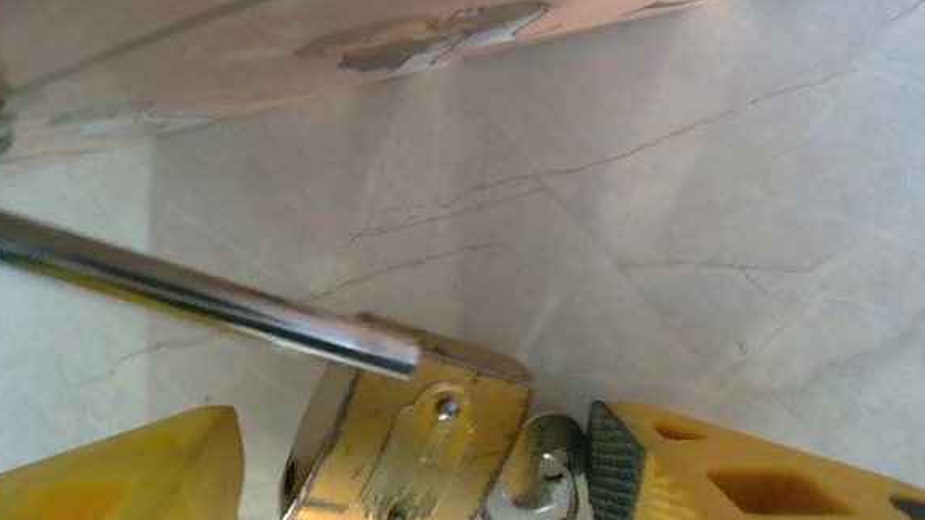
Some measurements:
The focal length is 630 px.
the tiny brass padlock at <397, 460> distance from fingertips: 0.7 centimeters
